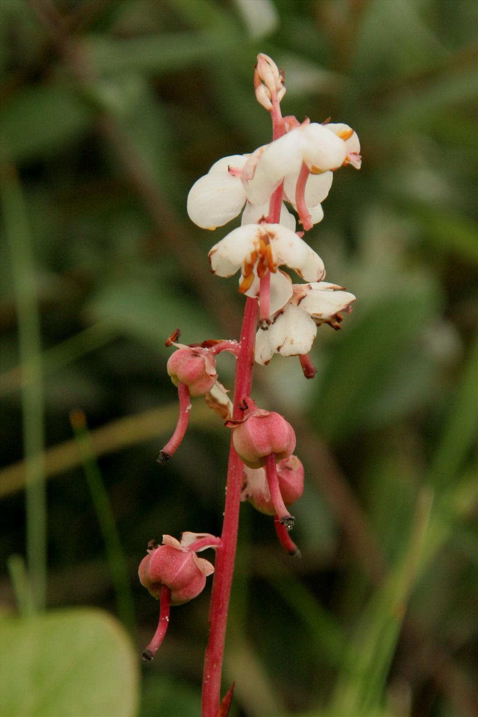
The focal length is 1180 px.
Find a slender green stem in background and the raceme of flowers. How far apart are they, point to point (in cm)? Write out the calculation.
Slender green stem in background: pixel (106, 520), depth ≈ 17.3 cm
Raceme of flowers: pixel (264, 325), depth ≈ 11.6 cm
Offset across the image ≈ 3.5 cm
Depth offset = 17.3 - 11.6 = 5.7 cm
Straight-line distance = √(offset across the image² + depth offset²) = √(3.5² + 5.7²) = 6.7 cm
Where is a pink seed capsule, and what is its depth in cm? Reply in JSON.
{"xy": [174, 571], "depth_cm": 11.7}
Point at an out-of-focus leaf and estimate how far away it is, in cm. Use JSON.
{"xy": [367, 361], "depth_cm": 22.7}
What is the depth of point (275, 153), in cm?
11.4
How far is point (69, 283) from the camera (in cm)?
22.8
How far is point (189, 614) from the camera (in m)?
0.211
